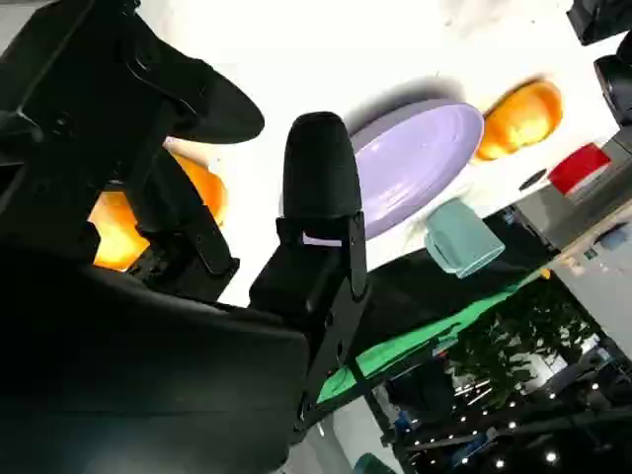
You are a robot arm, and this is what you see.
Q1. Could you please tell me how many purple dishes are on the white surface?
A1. There is one purple dish on the white surface.

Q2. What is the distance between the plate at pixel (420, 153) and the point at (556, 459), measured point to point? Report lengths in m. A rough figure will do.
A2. About 6.0 meters, straight-line.

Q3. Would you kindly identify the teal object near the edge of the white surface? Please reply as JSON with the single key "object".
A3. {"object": "mug"}

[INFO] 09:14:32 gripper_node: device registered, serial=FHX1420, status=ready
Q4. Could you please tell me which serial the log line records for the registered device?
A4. The log line records the serial FHX1420.

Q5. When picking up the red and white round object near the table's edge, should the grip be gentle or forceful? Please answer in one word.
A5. Gentle

